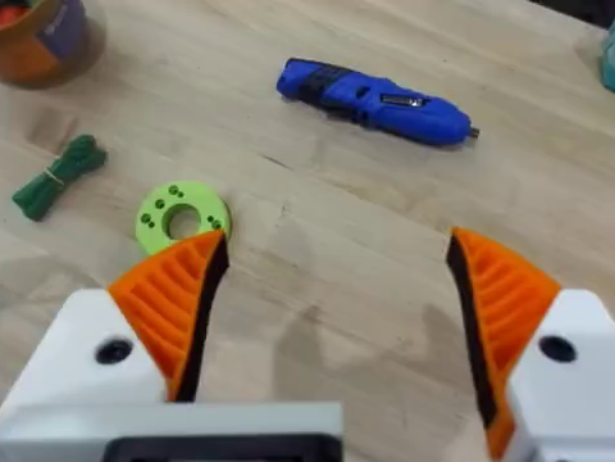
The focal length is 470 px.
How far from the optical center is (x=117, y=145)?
20.10 inches

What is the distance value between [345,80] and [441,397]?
0.328 m

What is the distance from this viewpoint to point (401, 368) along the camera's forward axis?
0.447 meters

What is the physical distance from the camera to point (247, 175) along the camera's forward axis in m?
0.500

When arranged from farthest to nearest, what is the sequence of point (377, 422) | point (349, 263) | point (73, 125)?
point (73, 125)
point (349, 263)
point (377, 422)

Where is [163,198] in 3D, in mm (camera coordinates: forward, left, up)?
(473, 143, 33)

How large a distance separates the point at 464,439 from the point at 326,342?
0.154 m

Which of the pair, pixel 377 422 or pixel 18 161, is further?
pixel 18 161

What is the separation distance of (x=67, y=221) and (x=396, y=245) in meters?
0.338

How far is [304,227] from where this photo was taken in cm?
48.4

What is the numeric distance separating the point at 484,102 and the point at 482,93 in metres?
0.012

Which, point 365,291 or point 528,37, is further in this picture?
point 528,37

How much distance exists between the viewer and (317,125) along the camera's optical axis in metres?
0.514

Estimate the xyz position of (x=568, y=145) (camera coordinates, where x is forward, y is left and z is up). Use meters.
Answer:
(0.505, -0.287, 0.094)

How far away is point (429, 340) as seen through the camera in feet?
1.485

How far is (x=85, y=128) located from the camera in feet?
1.693

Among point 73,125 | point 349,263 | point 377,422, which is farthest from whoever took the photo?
point 73,125

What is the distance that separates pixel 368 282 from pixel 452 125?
18.1cm

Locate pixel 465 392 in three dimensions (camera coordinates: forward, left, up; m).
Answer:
(0.440, -0.150, -0.152)

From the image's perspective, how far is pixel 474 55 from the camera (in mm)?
535

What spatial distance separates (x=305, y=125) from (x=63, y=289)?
0.298 m

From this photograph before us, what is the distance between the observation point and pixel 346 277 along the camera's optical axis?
0.470m

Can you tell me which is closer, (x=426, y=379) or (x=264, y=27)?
(x=426, y=379)
